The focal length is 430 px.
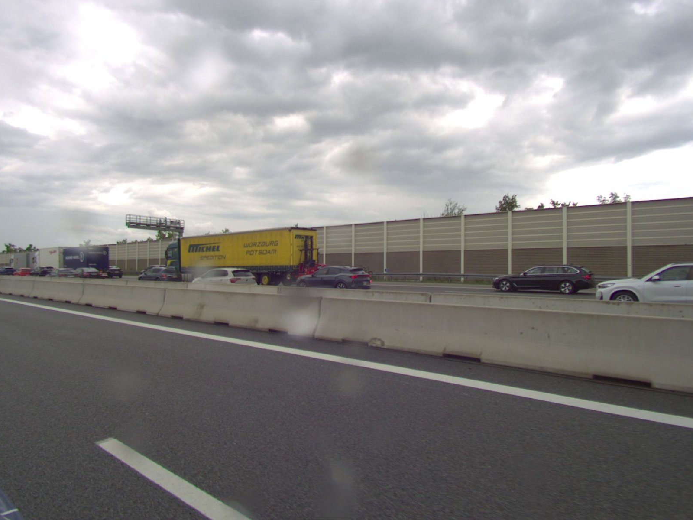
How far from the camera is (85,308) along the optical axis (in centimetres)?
1419

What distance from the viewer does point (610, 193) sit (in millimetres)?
44119

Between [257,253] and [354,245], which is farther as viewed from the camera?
[354,245]

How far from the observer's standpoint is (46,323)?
1089 centimetres

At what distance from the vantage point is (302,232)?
93.8ft

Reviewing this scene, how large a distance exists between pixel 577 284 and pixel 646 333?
18567 millimetres

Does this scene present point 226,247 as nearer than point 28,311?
No

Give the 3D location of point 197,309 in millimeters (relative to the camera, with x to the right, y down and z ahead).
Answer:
(-3895, 1255, 11071)

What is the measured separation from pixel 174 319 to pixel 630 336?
1013cm

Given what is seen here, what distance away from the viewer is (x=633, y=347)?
5484mm

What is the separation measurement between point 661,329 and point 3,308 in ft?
60.4

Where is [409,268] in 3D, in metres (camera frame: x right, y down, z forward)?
(5.99, 0.78, 41.88)

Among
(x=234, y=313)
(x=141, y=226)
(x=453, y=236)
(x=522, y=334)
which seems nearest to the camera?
(x=522, y=334)

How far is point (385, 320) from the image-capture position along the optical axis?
7595 mm

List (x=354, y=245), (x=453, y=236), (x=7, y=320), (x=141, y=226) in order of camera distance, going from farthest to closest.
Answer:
(x=141, y=226) > (x=354, y=245) > (x=453, y=236) > (x=7, y=320)

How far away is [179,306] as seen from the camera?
11605 mm

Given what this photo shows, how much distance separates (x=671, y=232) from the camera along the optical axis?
30.2m

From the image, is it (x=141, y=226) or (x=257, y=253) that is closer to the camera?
(x=257, y=253)

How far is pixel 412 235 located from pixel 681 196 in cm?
1981

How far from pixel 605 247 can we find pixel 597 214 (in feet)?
8.09

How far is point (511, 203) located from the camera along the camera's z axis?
51.0m

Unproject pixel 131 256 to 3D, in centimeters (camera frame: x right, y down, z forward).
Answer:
(-3943, -63, 7651)

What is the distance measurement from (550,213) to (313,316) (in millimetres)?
31168
